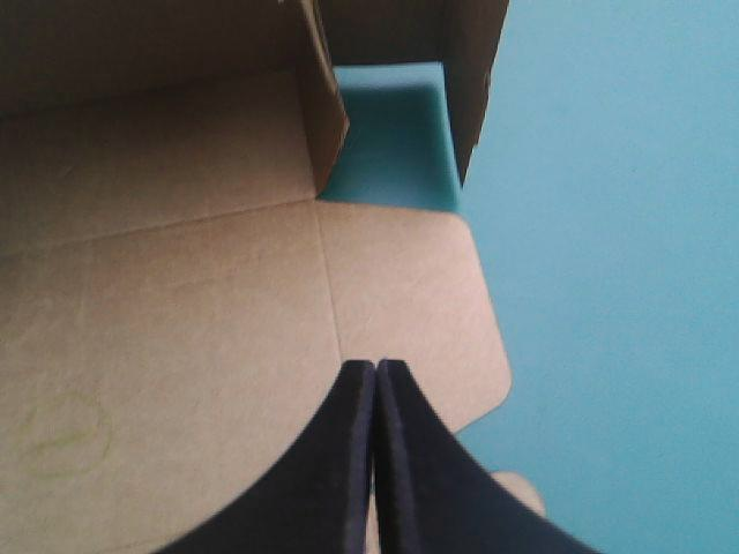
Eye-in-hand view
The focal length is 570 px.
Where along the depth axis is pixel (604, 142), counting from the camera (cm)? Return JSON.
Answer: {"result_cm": 39.3}
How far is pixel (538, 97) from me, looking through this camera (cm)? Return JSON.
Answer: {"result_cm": 40.7}
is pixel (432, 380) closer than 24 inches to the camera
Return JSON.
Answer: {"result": true}
